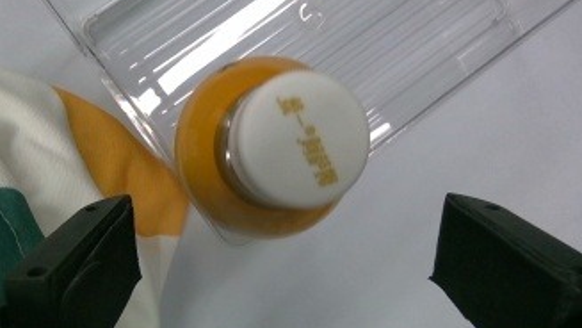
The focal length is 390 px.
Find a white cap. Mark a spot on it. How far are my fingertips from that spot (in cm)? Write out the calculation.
Where the fingertips would meet: pixel (284, 213), depth ~ 11.2 cm
White cap: pixel (299, 131), depth ~ 7.9 cm
Forward = object depth - fingertip depth = 7.9 - 11.2 = -3.3 cm
Right of the fingertips ~ 0.0 cm
Down from the fingertips ~ -1.9 cm
Total distance = sqrt(forward**2 + right**2 + down**2) = sqrt((-3.3)**2 + 0.0**2 + (-1.9)**2) = 3.8 cm
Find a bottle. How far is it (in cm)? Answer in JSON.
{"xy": [273, 131], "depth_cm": 7.8}
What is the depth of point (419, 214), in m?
0.271
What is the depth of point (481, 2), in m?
0.266
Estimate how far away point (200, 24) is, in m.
0.238
